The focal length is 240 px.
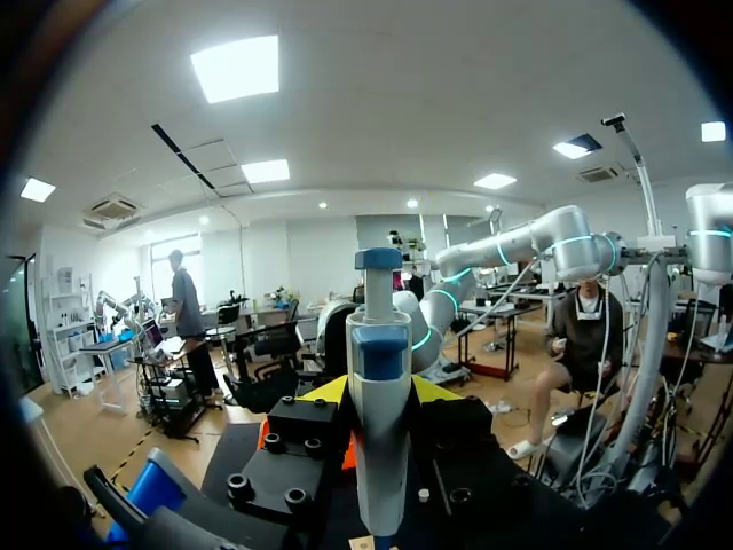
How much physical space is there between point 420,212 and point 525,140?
362.2 cm

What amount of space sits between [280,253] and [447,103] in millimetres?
4239

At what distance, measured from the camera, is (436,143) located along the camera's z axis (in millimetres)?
2504

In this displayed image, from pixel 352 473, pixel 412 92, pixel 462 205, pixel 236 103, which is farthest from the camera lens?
pixel 462 205

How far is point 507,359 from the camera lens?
84.41 inches

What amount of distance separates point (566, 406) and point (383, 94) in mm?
3071

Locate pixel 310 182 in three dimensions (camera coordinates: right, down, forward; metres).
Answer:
(-1.030, -1.598, 3.392)

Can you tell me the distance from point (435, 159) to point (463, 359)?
2.713 m

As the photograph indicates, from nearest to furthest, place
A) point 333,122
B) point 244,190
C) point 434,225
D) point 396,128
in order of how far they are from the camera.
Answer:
point 333,122 → point 396,128 → point 244,190 → point 434,225

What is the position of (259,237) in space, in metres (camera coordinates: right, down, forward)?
(-2.525, -1.046, 4.670)

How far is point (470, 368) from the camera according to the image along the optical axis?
247.7cm

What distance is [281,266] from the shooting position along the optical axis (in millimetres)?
4799

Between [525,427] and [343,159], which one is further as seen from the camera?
[343,159]

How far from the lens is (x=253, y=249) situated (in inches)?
182.41

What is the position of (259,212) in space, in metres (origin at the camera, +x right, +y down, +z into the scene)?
(-2.218, -1.390, 4.013)

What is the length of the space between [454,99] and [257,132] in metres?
1.850

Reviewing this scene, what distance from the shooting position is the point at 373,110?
1791 millimetres

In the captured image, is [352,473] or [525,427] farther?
[525,427]

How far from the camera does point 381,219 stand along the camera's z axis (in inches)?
222.34

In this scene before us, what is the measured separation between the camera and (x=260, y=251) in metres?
4.680

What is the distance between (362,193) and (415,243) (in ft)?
6.312

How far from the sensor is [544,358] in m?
2.398

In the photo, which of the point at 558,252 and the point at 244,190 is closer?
the point at 558,252
